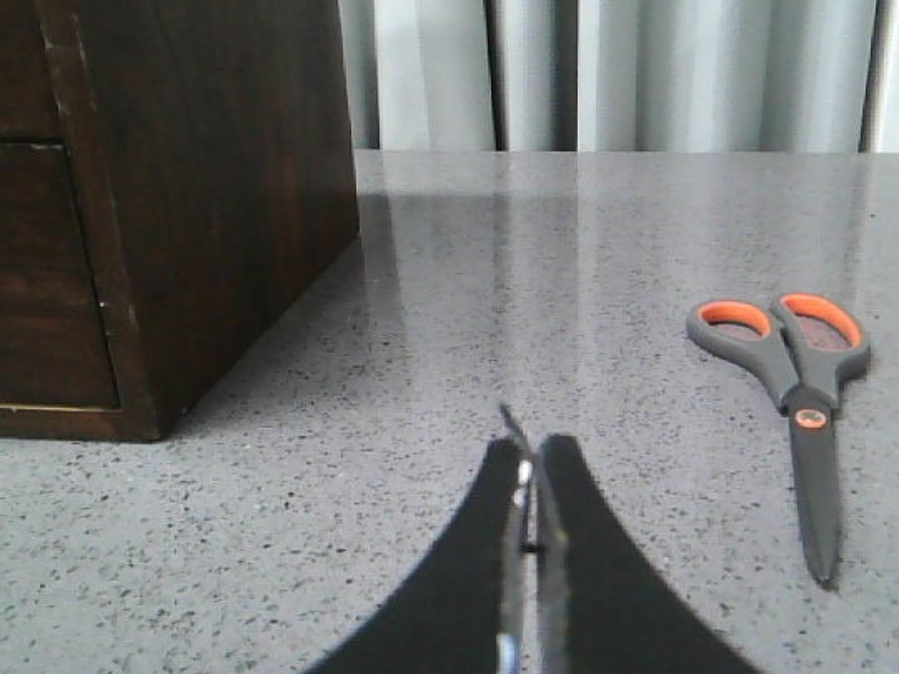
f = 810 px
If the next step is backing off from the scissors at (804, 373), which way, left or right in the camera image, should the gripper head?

left

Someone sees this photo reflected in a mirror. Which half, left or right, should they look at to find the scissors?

left

